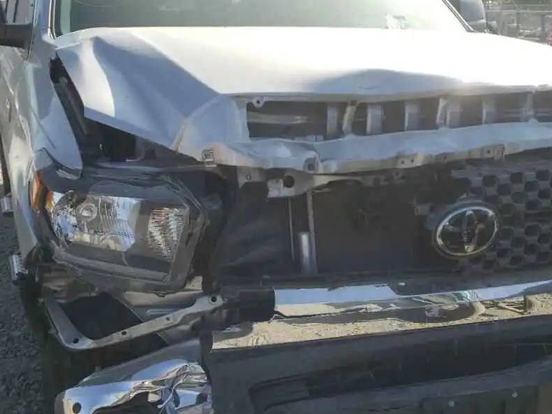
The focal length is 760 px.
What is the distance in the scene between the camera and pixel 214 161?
1871mm

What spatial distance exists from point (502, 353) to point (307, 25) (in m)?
1.61

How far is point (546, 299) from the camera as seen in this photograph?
81.1 inches

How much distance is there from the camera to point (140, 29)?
2.65 meters

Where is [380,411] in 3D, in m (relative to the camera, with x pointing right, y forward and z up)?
(0.27, 1.89, -0.52)

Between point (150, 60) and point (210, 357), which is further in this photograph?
point (150, 60)

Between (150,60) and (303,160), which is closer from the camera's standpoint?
(303,160)

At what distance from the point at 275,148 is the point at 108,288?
558 mm

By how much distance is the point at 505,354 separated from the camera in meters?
2.10

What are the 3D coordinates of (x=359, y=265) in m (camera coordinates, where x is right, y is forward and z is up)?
(0.23, 2.05, -0.16)

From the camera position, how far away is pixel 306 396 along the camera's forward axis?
1897 millimetres

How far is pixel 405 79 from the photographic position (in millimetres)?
2059

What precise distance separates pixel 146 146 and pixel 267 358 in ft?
2.15

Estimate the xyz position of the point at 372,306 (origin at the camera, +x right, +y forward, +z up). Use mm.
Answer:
(246, 1910, -254)

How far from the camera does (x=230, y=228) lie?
6.33 ft

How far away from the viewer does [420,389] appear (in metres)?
1.94

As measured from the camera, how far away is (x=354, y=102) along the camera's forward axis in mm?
1960

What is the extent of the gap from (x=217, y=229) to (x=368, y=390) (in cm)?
57

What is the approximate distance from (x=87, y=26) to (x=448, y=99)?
146 centimetres

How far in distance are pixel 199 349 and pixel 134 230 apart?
13.3 inches
